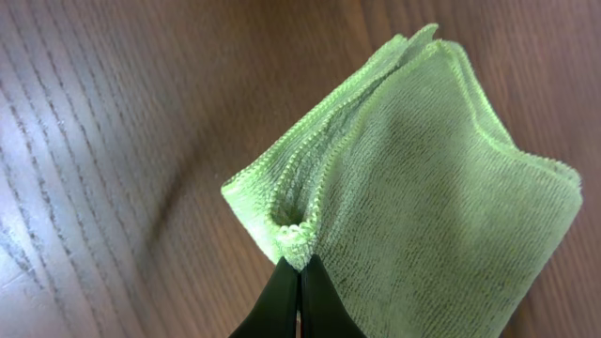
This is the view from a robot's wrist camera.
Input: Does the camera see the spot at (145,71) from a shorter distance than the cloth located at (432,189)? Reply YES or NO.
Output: YES.
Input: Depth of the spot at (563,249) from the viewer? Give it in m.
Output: The camera is 0.210 meters from the spot at (563,249).
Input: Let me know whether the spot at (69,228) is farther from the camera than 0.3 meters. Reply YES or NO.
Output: NO.
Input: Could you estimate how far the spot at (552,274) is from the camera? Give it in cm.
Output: Somewhere near 20.8 centimeters.
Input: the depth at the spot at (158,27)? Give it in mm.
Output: The spot at (158,27) sits about 142 millimeters away.
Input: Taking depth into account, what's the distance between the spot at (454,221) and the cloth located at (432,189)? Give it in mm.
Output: Around 23 millimeters.
